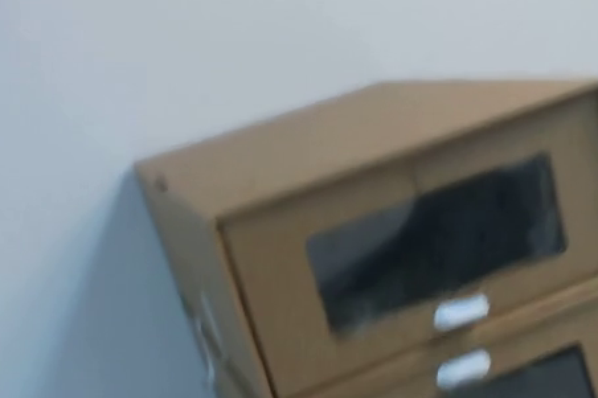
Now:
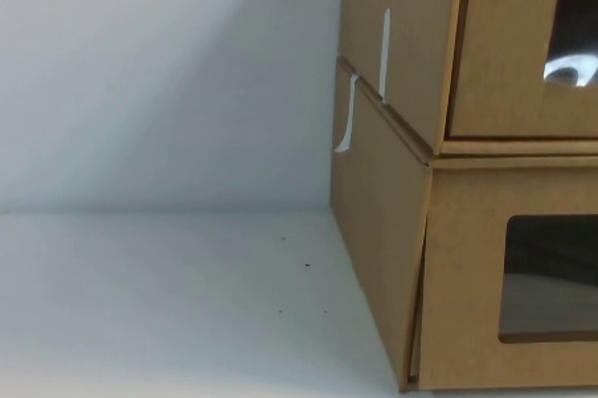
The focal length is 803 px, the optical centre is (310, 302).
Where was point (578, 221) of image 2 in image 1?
out of view
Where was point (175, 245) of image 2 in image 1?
out of view
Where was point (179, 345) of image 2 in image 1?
out of view
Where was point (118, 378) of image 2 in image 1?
out of view
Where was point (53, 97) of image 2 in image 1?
out of view
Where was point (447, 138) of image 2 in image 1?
out of view
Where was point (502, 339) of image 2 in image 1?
out of view
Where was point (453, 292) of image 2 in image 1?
out of view
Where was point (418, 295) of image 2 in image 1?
out of view
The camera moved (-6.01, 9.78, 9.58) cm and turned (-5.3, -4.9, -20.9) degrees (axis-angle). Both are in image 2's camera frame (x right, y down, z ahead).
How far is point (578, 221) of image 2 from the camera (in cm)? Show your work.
In image 1: out of view, so can't triangulate
Depth by eye ≈ 44.1 cm
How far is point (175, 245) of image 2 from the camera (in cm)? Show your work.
In image 1: out of view, so can't triangulate
Depth by eye ≈ 67.8 cm
